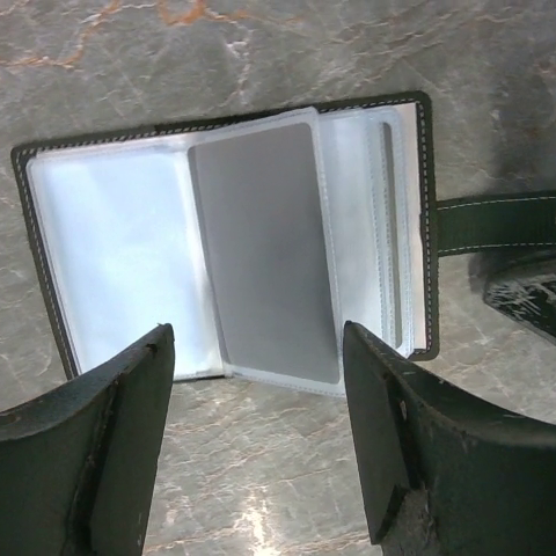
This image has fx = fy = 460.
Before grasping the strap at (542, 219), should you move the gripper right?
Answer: yes
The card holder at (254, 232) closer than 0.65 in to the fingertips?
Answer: no
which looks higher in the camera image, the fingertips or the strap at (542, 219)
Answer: the strap at (542, 219)
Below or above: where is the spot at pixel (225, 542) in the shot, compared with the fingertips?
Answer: below
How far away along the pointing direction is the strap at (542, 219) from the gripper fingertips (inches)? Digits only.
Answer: 1.8
